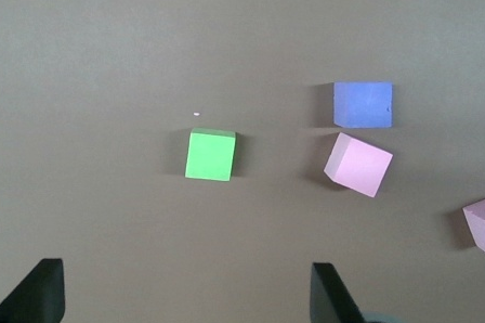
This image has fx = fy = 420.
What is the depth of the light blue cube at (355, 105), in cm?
52.5
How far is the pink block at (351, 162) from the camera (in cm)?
54.0
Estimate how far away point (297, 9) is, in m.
0.590
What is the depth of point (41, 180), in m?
0.631
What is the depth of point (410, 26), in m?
0.585
